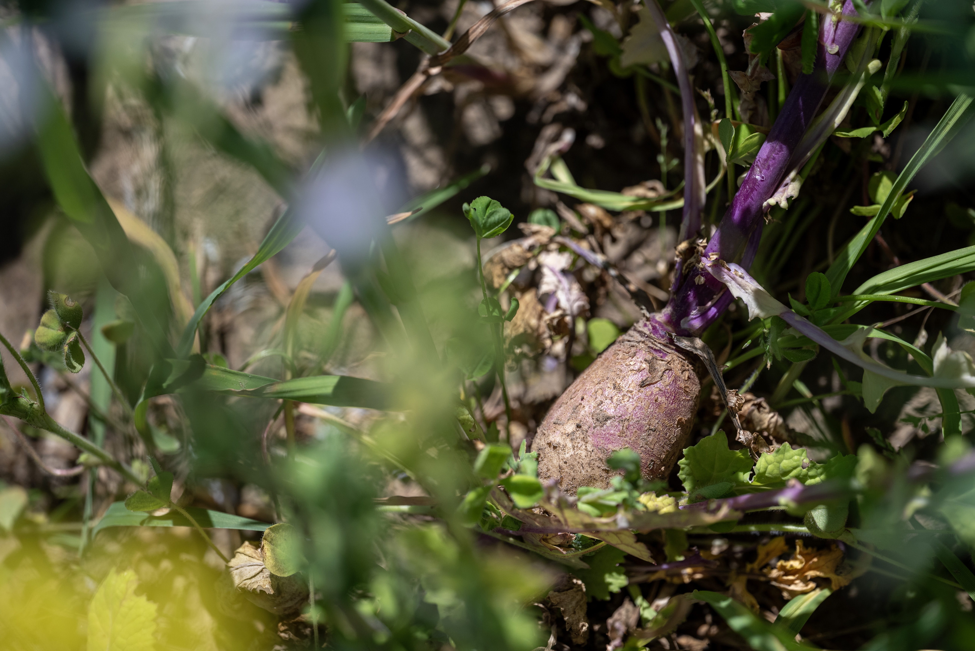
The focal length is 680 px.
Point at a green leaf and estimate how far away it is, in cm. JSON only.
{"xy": [94, 216], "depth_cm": 26.1}
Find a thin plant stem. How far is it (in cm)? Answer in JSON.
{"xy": [497, 343], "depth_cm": 28.7}
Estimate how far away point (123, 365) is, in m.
0.367
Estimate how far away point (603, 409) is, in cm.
27.1
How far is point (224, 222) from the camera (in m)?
0.420
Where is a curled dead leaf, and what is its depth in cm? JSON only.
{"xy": [808, 570], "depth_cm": 29.1}
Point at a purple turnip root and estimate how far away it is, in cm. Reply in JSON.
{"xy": [622, 411], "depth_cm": 26.9}
